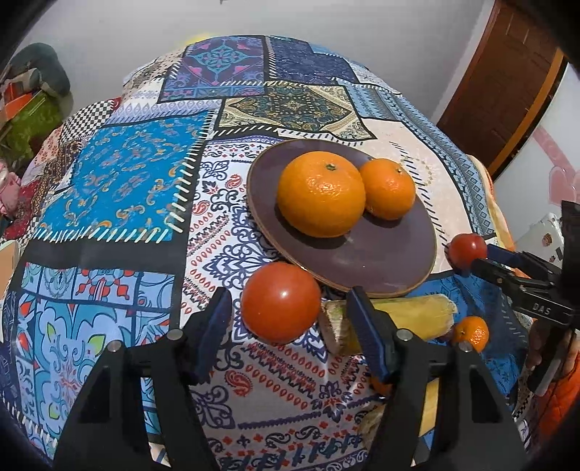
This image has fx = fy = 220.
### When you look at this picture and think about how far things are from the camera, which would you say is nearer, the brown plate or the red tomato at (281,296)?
Pretty sure it's the red tomato.

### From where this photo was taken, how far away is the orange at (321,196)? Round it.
Looks like 6 inches.

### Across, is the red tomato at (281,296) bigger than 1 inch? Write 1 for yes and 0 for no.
1

